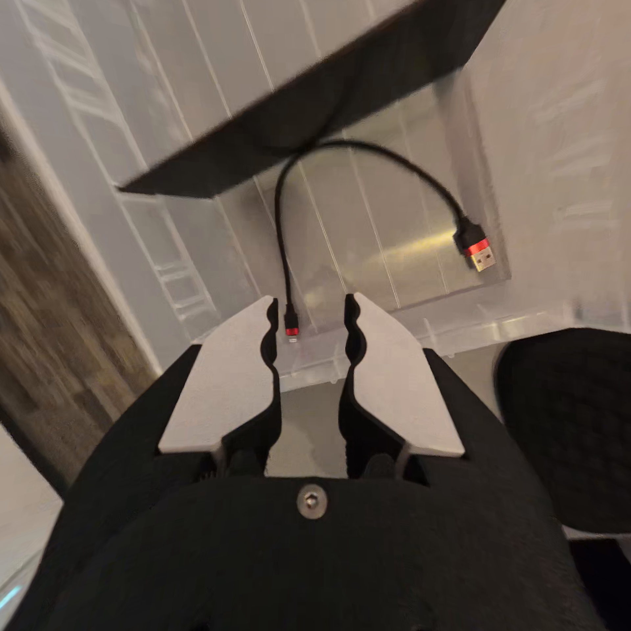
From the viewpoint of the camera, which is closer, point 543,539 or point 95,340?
point 543,539

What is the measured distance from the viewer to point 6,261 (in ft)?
4.19

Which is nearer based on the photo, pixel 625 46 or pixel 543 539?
pixel 543 539

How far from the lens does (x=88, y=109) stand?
140mm

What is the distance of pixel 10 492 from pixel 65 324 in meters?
1.17

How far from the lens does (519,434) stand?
0.20m

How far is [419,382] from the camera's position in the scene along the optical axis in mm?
80

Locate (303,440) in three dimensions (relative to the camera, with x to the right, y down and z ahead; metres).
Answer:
(-0.012, 0.124, 0.264)

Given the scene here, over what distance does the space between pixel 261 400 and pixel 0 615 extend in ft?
7.64

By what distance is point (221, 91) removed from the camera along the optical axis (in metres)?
0.18

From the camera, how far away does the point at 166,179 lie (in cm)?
14.7

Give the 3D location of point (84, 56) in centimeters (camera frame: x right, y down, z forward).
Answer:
(-12.7, -14.3, 14.6)

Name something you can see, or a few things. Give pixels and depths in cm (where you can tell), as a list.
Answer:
- dark flat slab (273, 109): 12.1 cm
- clear plastic bin (409, 276)
- black cable (279, 218)

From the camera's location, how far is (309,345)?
0.696 feet

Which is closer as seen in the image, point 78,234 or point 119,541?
point 119,541

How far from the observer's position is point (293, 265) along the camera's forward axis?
0.685ft

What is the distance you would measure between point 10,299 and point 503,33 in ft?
6.78

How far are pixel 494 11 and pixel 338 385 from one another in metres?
0.23
